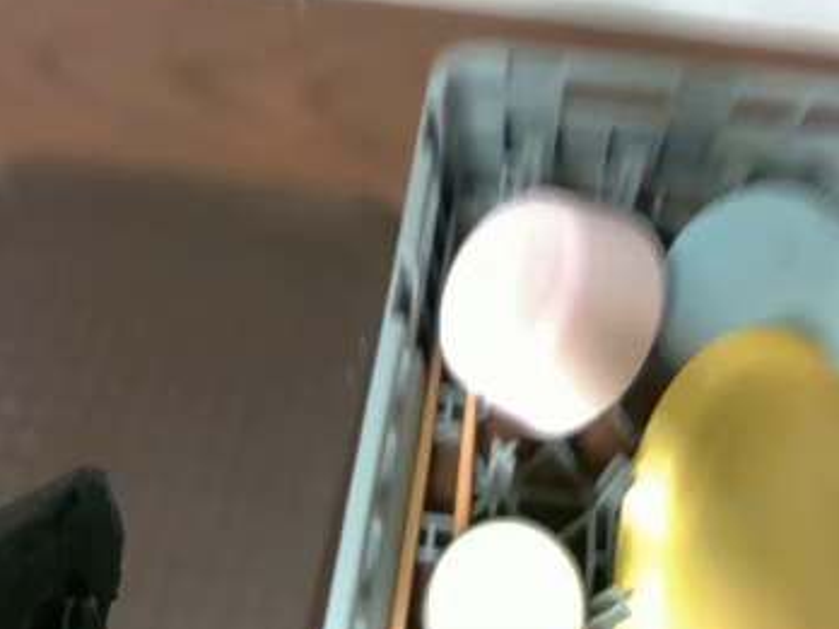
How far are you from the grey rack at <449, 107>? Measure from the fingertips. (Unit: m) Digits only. 0.352
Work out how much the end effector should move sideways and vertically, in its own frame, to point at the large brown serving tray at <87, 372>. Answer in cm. left: 23.0, then down: 17.7
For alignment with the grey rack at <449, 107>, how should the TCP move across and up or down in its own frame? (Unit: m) left: 0.024, then down: 0.037
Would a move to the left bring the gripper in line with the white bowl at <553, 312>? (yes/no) no
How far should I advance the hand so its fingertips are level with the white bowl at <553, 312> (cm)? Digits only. 22.2
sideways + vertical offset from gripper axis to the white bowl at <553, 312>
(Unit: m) right: 0.026, then down: 0.094
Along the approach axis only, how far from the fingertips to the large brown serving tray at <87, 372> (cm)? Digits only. 29.9
